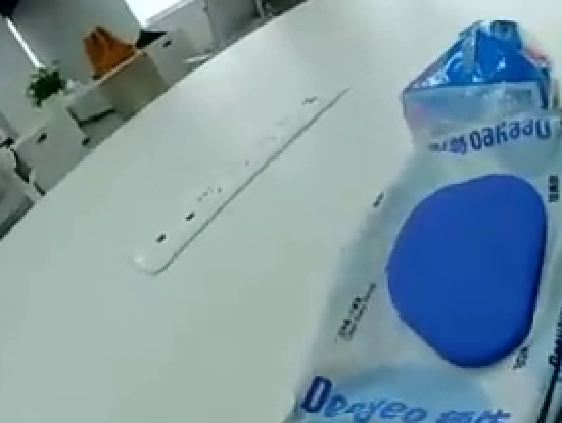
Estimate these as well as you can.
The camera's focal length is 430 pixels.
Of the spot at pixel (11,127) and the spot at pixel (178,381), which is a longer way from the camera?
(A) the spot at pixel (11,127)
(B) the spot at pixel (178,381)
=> A
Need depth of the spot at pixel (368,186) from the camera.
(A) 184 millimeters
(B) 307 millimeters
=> B
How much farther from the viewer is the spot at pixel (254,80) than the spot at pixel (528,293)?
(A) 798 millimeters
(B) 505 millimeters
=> B
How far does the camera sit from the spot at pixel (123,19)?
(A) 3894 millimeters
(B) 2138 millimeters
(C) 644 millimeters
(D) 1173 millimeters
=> A
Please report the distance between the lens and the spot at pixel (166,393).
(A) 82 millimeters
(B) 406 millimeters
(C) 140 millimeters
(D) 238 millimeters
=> D
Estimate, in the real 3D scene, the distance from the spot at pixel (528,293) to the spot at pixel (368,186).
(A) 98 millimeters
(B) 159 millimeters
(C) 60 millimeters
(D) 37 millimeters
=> B
